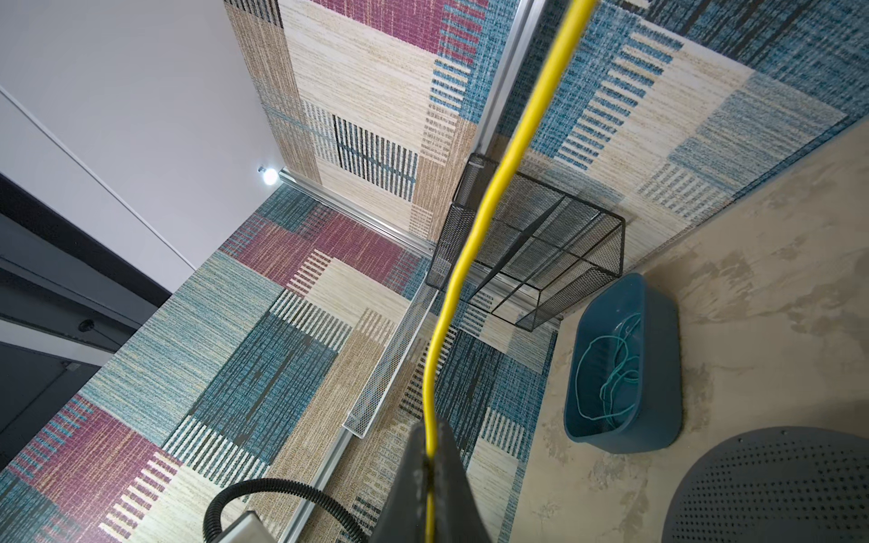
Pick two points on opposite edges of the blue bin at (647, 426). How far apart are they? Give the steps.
Physical span ≈ 16.3 cm
Opposite edges: (572, 363), (680, 363)
Span in pixels = 680 - 572 = 108 px
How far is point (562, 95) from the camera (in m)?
0.48
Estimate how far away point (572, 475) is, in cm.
51.3
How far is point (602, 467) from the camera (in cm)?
45.7
